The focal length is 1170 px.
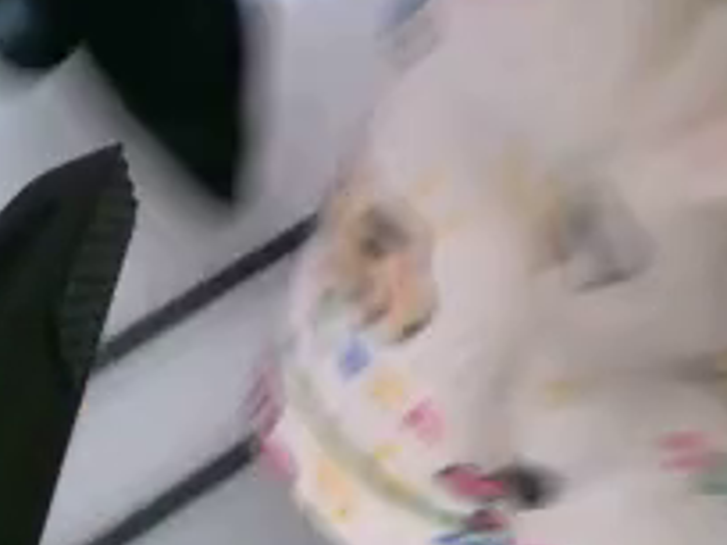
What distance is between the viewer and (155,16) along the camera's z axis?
1.753 feet

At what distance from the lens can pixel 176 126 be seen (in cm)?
60.9

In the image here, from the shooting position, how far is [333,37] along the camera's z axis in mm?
1038

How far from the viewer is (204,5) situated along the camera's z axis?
53.4 centimetres

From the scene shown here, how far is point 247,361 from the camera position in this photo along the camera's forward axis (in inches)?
36.35

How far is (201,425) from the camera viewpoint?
2.954 ft

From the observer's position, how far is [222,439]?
35.19 inches

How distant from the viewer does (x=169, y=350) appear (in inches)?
36.50
